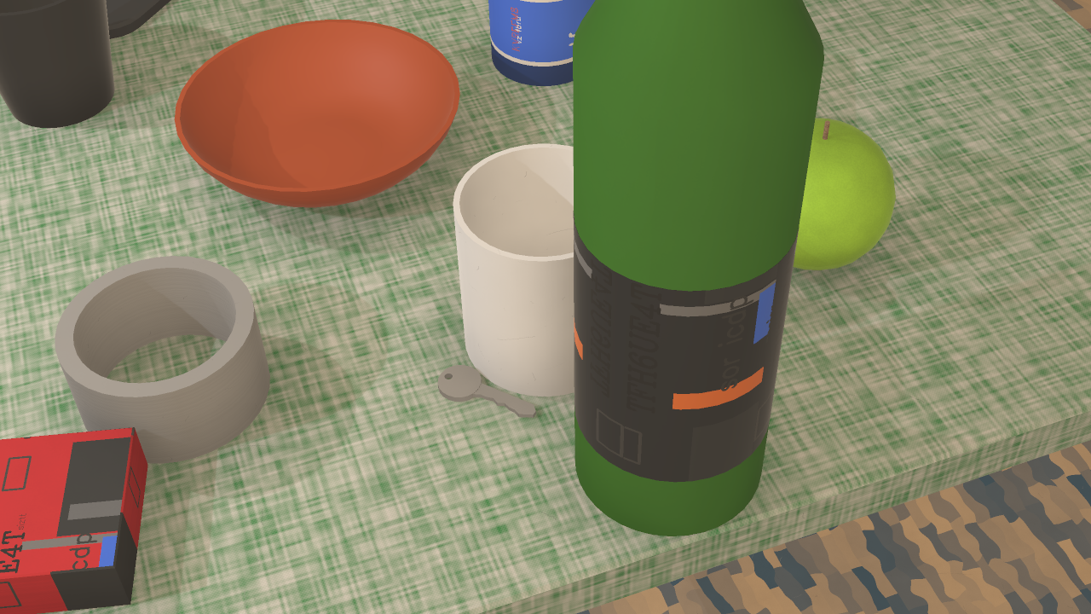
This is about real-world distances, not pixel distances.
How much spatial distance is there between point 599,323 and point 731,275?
0.208 feet

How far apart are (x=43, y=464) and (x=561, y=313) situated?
24.3cm

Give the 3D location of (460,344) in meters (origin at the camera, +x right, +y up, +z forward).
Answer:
(-0.043, -0.019, 0.704)

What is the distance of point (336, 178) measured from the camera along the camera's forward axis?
0.792m

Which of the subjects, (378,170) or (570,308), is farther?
(378,170)

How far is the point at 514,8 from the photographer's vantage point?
82.3 centimetres

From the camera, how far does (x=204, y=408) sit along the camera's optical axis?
63.7cm

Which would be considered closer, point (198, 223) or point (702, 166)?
point (702, 166)

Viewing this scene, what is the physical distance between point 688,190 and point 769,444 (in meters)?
0.217

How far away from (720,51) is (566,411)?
0.266 m

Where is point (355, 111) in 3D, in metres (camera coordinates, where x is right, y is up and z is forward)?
(-0.115, 0.119, 0.836)

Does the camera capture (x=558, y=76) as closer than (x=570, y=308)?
No

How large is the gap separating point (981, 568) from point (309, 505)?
34.75 inches

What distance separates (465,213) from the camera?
2.171 ft

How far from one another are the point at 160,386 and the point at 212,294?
7.5 cm

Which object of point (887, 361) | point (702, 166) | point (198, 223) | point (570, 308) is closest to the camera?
point (702, 166)

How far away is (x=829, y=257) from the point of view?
702 mm

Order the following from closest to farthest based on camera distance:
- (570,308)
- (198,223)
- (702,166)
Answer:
(702,166), (570,308), (198,223)

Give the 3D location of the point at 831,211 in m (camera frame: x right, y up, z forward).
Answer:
(0.143, 0.047, 0.685)

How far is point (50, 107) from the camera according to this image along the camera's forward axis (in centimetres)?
82.3

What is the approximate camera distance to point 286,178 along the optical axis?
2.601ft

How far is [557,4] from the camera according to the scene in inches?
32.16

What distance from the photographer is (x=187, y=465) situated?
65.2 cm
